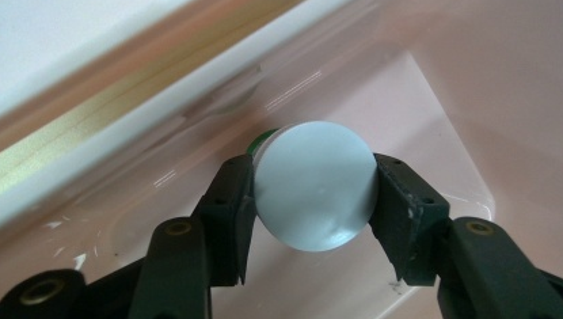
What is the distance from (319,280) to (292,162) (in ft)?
0.380

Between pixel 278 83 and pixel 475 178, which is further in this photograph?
pixel 475 178

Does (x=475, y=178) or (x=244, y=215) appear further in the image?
(x=475, y=178)

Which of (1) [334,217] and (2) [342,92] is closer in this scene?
(1) [334,217]

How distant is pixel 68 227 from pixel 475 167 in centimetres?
24.0

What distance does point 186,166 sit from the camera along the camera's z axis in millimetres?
158

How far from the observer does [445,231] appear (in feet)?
0.231

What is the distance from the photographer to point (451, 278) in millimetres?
67

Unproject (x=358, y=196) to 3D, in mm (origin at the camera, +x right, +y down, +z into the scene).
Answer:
(23, 11, 89)

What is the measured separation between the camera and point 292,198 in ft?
0.283

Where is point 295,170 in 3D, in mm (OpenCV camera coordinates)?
(4, 3, 87)

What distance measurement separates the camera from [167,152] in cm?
15.7

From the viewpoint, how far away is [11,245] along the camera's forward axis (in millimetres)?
149

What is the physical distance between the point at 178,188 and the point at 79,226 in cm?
5.4

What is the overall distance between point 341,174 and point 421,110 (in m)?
0.119

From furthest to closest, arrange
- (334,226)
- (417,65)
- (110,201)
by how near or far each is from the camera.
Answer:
1. (417,65)
2. (110,201)
3. (334,226)

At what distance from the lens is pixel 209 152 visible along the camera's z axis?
0.159 metres

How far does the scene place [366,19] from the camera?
16.7 cm

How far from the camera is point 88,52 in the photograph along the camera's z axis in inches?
5.90

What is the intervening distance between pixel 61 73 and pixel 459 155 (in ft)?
0.759

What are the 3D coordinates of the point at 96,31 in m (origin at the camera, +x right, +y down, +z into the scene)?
(-0.094, -0.065, 0.150)

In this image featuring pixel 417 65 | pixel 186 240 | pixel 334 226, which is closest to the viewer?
pixel 186 240
